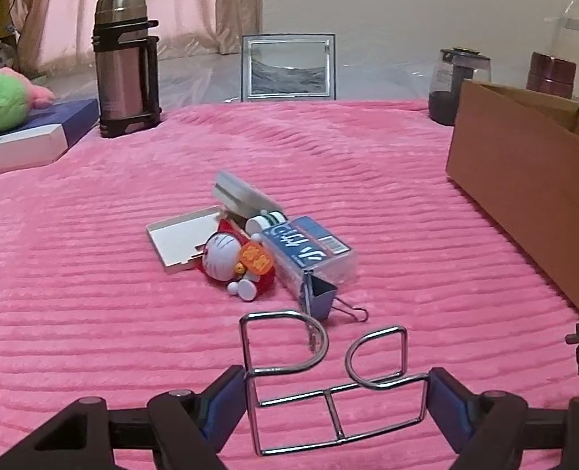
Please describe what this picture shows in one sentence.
A gripper holds a bent metal wire frame above a pink ribbed cloth on which a small group of items, including a red and white figurine and a clear plastic box, is placed, with a thermos, a framed panel and a cardboard box around them.
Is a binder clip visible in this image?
Yes, one is visible.
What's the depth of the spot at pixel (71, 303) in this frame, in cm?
Approx. 31.9 cm.
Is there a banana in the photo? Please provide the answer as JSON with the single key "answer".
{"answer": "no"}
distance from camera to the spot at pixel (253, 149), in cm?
Approx. 60.4 cm.
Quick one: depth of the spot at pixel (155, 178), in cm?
Approx. 53.6 cm.
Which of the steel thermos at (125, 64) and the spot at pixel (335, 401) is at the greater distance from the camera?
The steel thermos at (125, 64).
